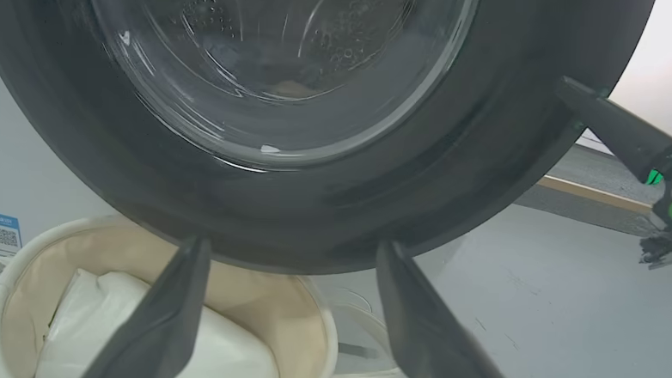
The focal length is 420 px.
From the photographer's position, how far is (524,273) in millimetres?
1011

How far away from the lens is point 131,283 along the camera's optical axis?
0.477m

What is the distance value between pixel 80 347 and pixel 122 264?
3.89 inches

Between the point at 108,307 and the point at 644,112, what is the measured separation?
5.846ft

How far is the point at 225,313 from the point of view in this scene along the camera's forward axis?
53.0 cm

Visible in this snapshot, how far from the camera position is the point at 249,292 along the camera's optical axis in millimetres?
509

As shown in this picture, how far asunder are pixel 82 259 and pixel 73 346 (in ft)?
0.307

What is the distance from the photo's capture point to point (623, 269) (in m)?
1.184

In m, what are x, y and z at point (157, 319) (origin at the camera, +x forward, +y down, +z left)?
(0.075, 0.024, 0.033)

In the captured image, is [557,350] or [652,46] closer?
[557,350]

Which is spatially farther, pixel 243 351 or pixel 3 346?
pixel 243 351

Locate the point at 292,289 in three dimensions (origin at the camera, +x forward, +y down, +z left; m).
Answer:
(0.473, 0.114, 0.050)

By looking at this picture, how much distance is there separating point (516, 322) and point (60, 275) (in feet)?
2.631

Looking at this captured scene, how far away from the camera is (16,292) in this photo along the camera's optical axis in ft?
1.141

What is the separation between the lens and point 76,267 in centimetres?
44.6

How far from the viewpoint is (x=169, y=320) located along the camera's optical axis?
3.00 inches

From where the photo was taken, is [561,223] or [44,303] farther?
[561,223]
